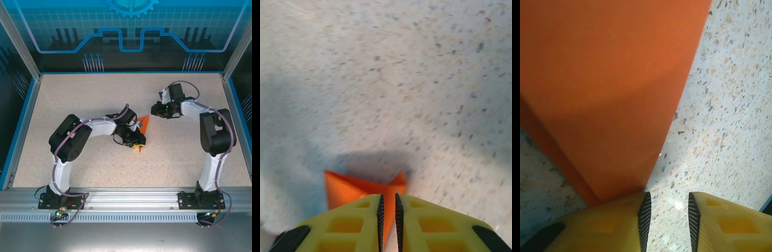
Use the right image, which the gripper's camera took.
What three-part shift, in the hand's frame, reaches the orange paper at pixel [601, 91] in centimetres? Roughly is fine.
left 2, up 5, back 1

